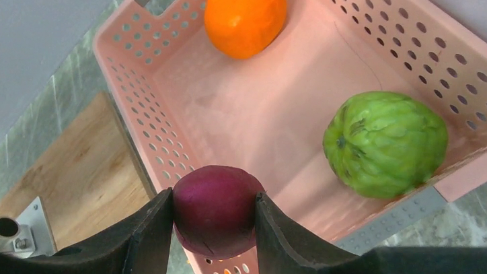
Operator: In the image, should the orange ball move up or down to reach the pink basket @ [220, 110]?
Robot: Down
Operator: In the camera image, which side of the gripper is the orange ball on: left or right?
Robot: Right
